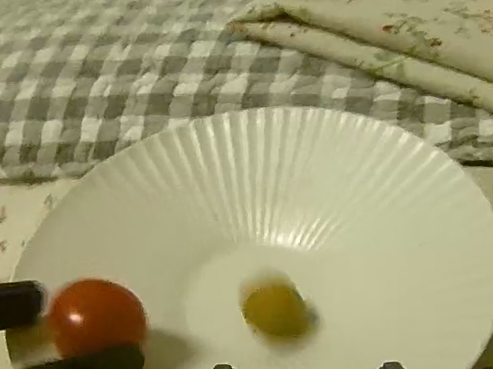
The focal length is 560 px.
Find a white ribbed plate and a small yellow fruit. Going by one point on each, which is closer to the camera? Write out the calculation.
White ribbed plate: at (381, 229), depth ≈ 26.5 cm
Small yellow fruit: at (276, 311), depth ≈ 22.9 cm
Compare the depths: 22.9 < 26.5
Closer: small yellow fruit
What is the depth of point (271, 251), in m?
0.280
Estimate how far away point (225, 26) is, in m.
0.374
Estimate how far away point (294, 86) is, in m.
0.328
